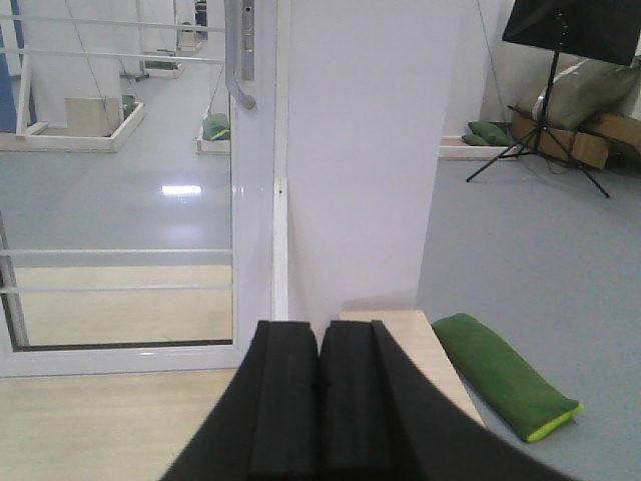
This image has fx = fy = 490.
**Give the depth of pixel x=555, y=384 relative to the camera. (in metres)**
1.547

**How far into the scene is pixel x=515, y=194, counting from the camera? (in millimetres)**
3138

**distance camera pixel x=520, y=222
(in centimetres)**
273.2

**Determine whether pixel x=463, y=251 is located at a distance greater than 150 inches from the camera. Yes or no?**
no

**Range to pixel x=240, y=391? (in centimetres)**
8.9

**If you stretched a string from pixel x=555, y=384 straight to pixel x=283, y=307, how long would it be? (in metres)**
0.946

